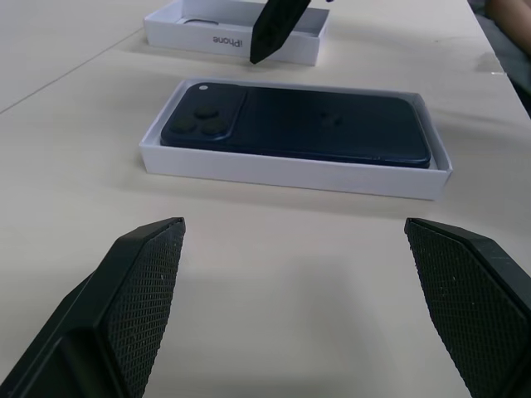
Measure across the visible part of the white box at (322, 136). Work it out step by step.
Physical size ≈ 17.2 cm
Opposite edges: (153, 121), (444, 148)
Size in pixels = √((444 − 153)² + (148 − 121)²) = 292 px
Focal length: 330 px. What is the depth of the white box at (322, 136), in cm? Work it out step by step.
Depth = focal length × physical size / size in pixels = 330 × 17.2 / 292 = 19.4 cm
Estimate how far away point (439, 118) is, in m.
0.245
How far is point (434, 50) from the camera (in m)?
0.342
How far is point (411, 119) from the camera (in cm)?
20.8
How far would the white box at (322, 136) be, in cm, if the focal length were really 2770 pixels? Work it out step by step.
Depth = focal length × physical size / size in pixels = 2770 × 17.2 / 292 = 163.2 cm
